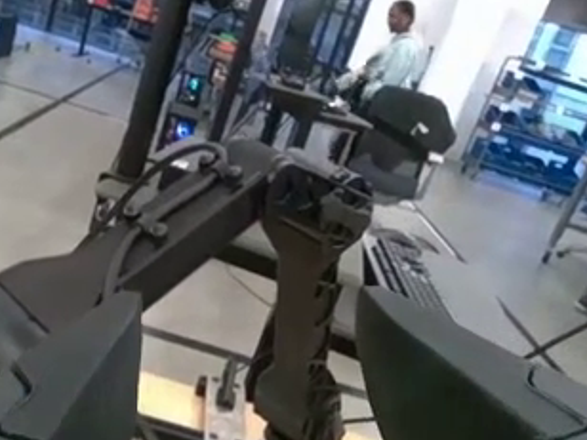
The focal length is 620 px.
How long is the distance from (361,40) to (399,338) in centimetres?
558.6

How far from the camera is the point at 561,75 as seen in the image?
5522 millimetres

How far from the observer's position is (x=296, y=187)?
1.358 ft

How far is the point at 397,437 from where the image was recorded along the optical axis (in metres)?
0.094

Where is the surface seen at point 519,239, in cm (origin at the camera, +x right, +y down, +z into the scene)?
(181.0, 14.9, 543.4)

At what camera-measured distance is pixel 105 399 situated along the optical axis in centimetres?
7.7

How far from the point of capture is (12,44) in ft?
16.809

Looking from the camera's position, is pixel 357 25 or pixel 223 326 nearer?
pixel 223 326

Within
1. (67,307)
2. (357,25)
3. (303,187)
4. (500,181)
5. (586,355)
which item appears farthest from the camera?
(500,181)

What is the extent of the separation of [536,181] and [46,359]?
6.100 metres

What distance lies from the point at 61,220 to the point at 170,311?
0.841 m

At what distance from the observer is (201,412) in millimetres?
756

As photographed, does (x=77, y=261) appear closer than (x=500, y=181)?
Yes

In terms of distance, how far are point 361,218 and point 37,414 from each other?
39.5cm

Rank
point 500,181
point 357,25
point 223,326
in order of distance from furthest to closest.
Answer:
1. point 500,181
2. point 357,25
3. point 223,326

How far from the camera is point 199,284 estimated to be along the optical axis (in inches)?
119.67

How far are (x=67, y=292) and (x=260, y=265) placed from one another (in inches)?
27.51

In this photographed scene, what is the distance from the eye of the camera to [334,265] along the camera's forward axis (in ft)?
1.673

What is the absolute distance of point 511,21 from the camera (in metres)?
5.517

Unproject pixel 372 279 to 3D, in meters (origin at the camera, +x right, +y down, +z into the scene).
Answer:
(0.132, 0.103, 1.124)

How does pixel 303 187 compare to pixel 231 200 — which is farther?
pixel 303 187

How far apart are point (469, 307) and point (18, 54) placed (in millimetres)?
5304

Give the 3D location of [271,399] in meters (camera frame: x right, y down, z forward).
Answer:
(-0.024, 0.179, 0.630)
